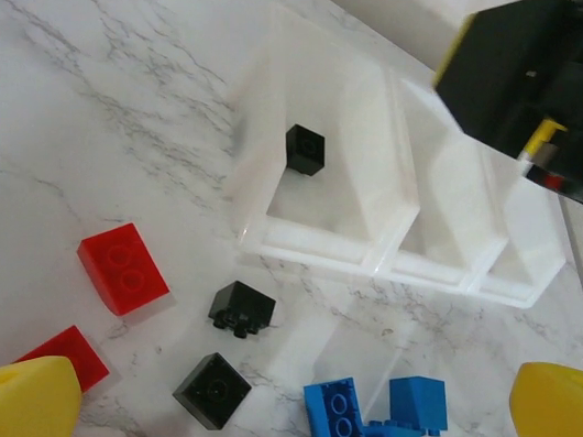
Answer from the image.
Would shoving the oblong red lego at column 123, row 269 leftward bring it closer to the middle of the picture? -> No.
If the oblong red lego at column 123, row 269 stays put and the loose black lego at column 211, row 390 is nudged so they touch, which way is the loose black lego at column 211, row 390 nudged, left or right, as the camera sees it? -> Left.
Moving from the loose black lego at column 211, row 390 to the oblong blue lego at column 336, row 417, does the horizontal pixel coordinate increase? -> Yes.
